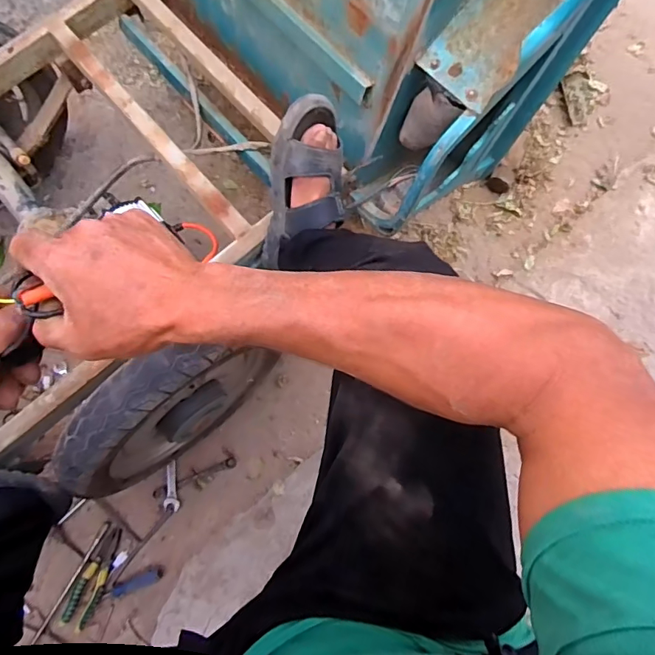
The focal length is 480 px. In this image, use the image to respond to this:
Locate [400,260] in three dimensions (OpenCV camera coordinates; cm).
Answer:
(5.8, -5.4, 38.2)

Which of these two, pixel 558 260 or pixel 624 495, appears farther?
pixel 558 260

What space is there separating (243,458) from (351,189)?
0.590 metres

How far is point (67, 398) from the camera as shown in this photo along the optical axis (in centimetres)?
70.1

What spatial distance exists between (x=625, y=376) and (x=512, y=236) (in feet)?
3.033

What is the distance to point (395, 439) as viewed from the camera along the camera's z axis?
1.158 feet

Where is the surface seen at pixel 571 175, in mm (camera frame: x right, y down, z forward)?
(573, -356, 1128)

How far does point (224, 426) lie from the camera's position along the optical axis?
1.027 m

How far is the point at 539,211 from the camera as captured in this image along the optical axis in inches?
43.39

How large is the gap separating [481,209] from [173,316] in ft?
3.184

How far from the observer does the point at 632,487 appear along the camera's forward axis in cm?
20.8

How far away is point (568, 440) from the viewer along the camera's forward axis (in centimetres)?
23.1

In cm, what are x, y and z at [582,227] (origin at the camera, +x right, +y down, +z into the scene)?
(57.8, -22.7, 108.8)

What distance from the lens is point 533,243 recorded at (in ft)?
3.579

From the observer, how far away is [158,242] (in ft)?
1.045

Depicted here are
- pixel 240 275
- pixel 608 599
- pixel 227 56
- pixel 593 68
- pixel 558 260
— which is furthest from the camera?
pixel 593 68

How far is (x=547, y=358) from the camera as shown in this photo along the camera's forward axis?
248 mm

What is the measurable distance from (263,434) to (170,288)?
77.0 cm

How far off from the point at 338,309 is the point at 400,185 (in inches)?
23.77

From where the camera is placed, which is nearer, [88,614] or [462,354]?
[462,354]

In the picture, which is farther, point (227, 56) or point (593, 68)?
point (593, 68)

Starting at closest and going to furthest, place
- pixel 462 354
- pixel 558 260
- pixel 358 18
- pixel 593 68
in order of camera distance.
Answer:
1. pixel 462 354
2. pixel 358 18
3. pixel 558 260
4. pixel 593 68

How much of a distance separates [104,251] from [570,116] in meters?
1.212
